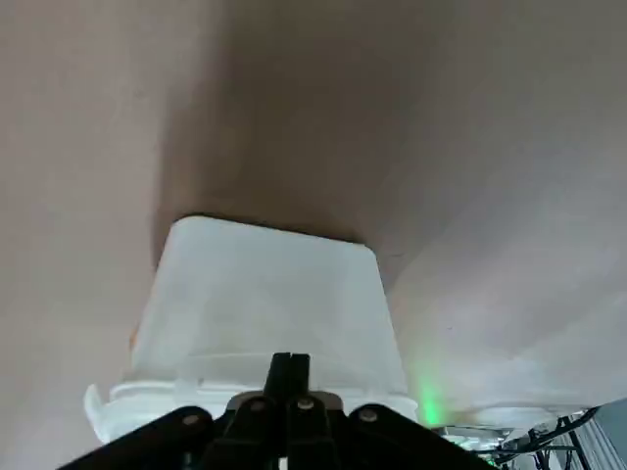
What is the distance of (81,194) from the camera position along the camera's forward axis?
0.21 meters

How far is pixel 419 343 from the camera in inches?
15.21

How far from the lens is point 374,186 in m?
0.21

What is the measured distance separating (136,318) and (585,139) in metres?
0.34

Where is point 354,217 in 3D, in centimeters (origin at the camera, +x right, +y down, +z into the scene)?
(2.4, -1.2, 23.2)

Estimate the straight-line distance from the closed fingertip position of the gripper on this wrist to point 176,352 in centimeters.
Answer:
5.3

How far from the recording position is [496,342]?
391 mm

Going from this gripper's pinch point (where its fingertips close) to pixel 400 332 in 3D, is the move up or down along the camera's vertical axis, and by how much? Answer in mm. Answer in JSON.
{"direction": "down", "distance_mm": 37}

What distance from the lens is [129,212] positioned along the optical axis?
222 mm

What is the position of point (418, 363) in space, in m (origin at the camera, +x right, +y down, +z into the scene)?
(0.119, 0.145, 0.432)

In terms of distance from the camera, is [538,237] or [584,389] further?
[584,389]

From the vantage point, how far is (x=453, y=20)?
0.14 metres

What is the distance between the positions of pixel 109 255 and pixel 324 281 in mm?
149

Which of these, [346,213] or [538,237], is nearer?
[346,213]

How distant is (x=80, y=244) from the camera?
0.24m

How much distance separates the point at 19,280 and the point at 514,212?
13.55 inches

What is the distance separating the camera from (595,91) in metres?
0.17

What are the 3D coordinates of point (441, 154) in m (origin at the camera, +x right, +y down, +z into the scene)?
(0.065, -0.043, 0.195)

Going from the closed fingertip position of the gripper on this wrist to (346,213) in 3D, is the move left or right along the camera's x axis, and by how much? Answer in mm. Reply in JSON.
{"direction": "right", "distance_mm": 27}

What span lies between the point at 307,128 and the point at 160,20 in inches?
2.89

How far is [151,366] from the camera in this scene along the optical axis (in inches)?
6.31

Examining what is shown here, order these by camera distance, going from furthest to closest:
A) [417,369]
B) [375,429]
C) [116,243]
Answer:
[417,369] → [116,243] → [375,429]

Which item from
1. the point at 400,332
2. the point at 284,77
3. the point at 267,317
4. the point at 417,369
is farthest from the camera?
the point at 417,369

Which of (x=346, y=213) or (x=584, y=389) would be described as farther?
(x=584, y=389)

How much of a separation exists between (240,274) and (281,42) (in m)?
0.11

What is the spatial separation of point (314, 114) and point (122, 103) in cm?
8.5

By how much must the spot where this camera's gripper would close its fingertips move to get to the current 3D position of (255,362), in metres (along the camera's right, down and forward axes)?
(-0.018, 0.002, 0.015)
